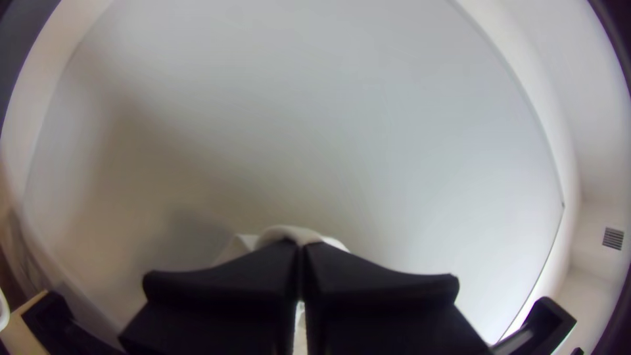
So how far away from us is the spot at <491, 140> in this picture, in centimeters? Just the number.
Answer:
32.5
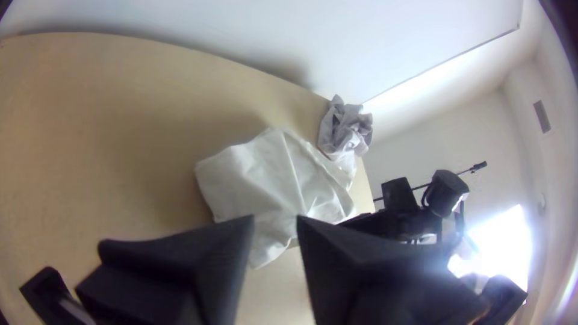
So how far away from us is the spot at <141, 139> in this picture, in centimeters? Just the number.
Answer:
27.7
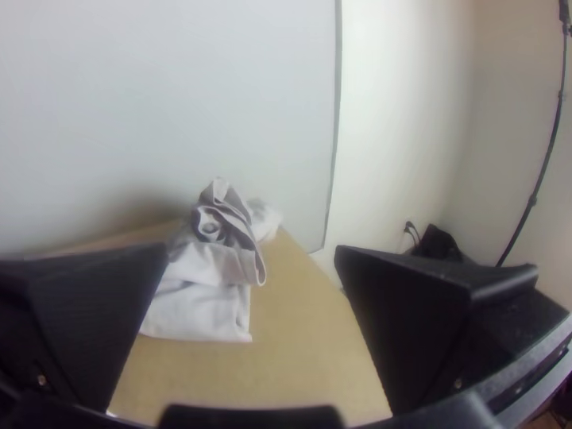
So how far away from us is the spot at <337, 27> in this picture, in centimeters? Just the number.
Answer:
58.1
